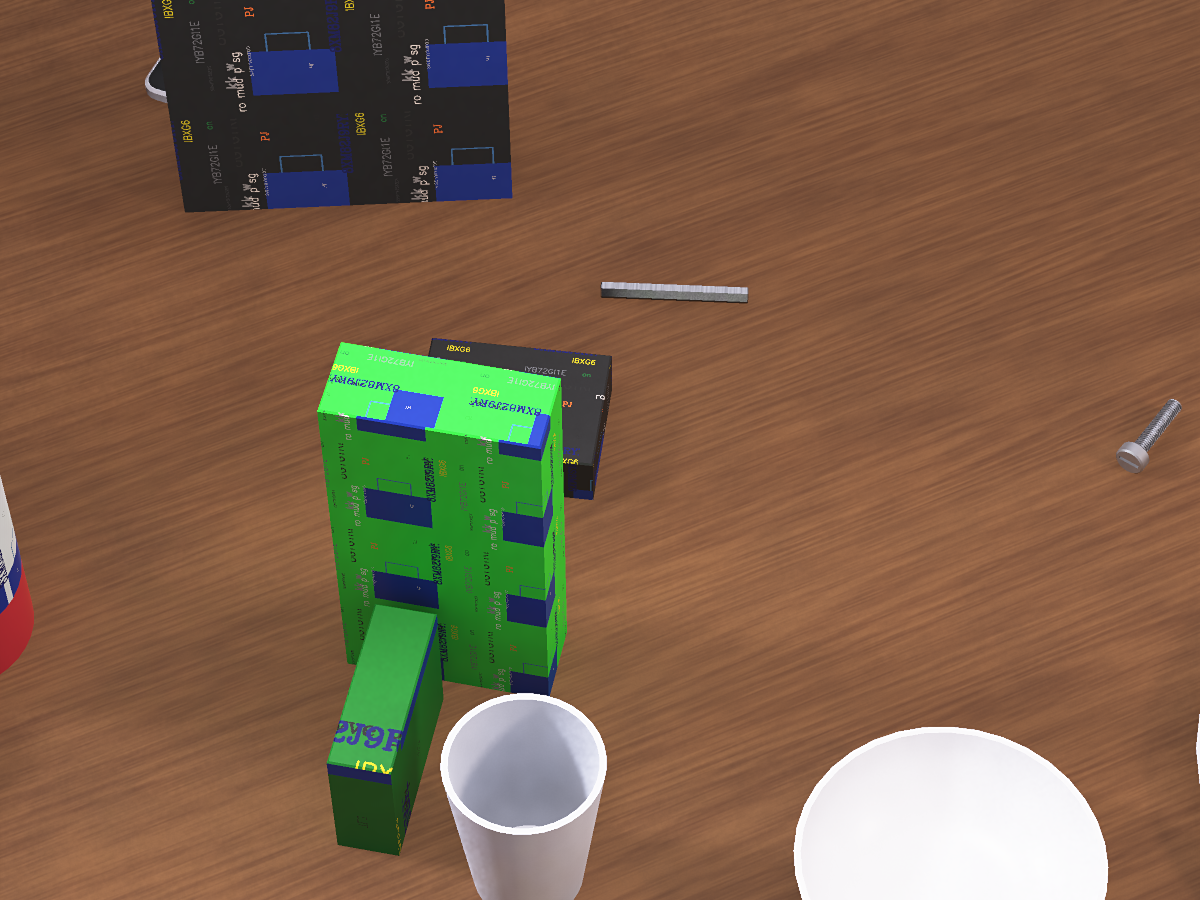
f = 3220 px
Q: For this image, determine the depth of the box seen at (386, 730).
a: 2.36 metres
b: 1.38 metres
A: b: 1.38 metres
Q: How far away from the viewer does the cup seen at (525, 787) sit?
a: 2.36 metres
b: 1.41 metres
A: b: 1.41 metres
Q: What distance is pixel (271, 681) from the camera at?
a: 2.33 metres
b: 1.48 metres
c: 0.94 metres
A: b: 1.48 metres
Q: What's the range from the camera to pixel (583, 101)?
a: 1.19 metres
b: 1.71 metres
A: b: 1.71 metres
